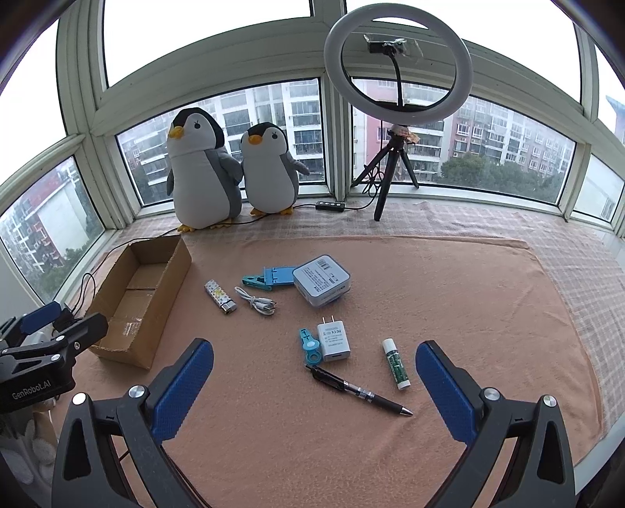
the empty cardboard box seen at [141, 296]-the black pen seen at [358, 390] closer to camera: The black pen.
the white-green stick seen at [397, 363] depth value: 28 centimetres.
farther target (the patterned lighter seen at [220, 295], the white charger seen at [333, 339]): The patterned lighter.
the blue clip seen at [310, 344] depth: 30 centimetres.
